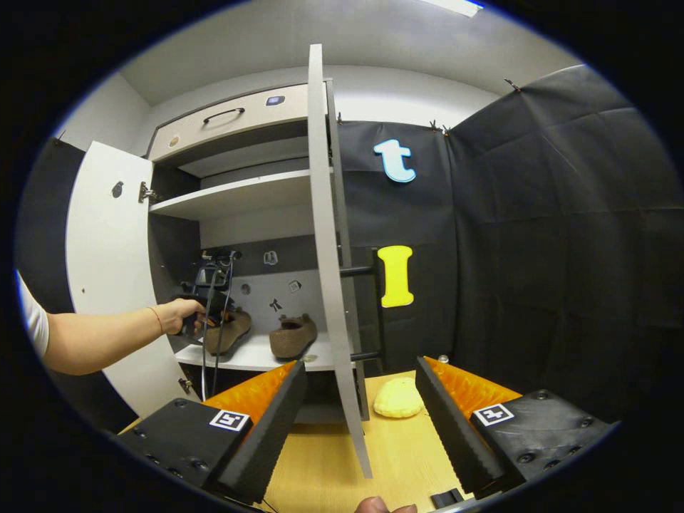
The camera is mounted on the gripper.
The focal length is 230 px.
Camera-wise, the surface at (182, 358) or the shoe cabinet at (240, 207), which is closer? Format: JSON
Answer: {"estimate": "surface at (182, 358)"}
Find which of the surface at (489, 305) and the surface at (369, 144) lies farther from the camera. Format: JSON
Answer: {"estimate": "surface at (369, 144)"}
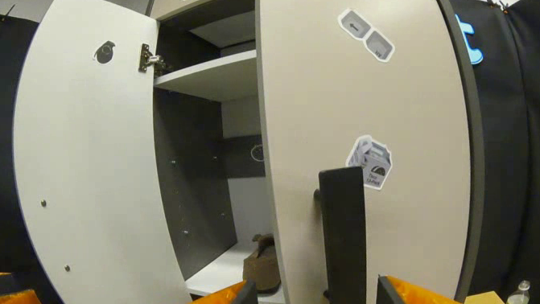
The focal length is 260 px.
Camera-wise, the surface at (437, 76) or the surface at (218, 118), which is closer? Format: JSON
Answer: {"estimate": "surface at (437, 76)"}
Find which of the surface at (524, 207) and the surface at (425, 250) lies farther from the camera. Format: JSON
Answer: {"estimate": "surface at (524, 207)"}
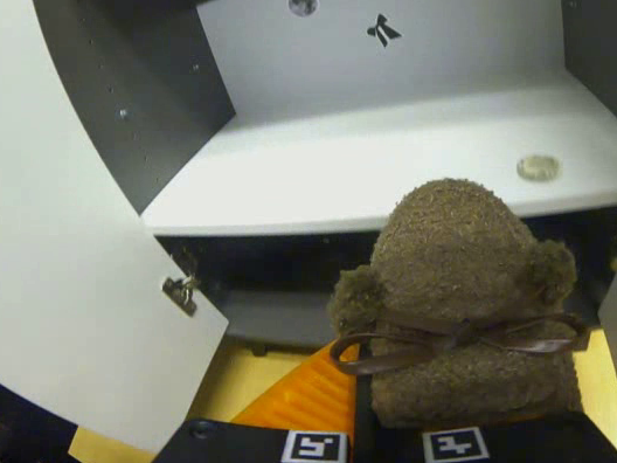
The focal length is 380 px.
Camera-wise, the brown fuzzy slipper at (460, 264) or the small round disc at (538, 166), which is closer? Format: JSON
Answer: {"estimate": "brown fuzzy slipper"}
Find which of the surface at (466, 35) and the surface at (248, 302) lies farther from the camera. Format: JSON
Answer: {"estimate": "surface at (248, 302)"}
